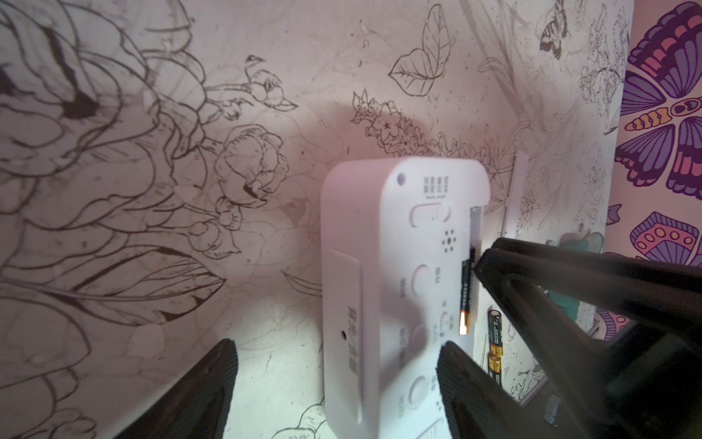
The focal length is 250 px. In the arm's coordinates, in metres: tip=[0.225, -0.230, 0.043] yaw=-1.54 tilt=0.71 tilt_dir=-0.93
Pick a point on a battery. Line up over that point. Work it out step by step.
Battery: pixel (466, 289)
Going straight down, the gripper lands at: (300, 319)
Gap right in the image ≈ 0.068 m
Gap up in the image ≈ 0.013 m
Image right, in the arm's axes = (cos(yaw), sin(yaw)) = (cos(-1.54), sin(-1.54)) = (0.031, -1.000)
Image up, in the arm's axes = (-sin(yaw), cos(yaw)) = (1.000, 0.031)
Move = gap right × image right + gap up × image up = 0.068 × (0.031, -1.000) + 0.013 × (1.000, 0.031) = (0.015, -0.068) m
New position = tip + move = (0.225, -0.230) + (0.015, -0.068) = (0.240, -0.298) m
Distance to move = √(0.015² + (-0.068)²) = 0.070 m
Lined up already (within 0.02 m)? 0.070 ≥ 0.02, so no
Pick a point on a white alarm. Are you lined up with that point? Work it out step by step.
White alarm: pixel (380, 285)
Going straight down, the gripper lands at: (300, 319)
Gap right in the image ≈ 0.008 m
Gap up in the image ≈ 0.028 m
Image right, in the arm's axes = (cos(yaw), sin(yaw)) = (cos(-1.54), sin(-1.54)) = (0.031, -1.000)
Image up, in the arm's axes = (-sin(yaw), cos(yaw)) = (1.000, 0.031)
Move = gap right × image right + gap up × image up = 0.008 × (0.031, -1.000) + 0.028 × (1.000, 0.031) = (0.028, -0.007) m
New position = tip + move = (0.225, -0.230) + (0.028, -0.007) = (0.253, -0.237) m
Distance to move = √(0.028² + (-0.007)²) = 0.029 m
Lined up (within 0.02 m)? 0.029 ≥ 0.02, so no
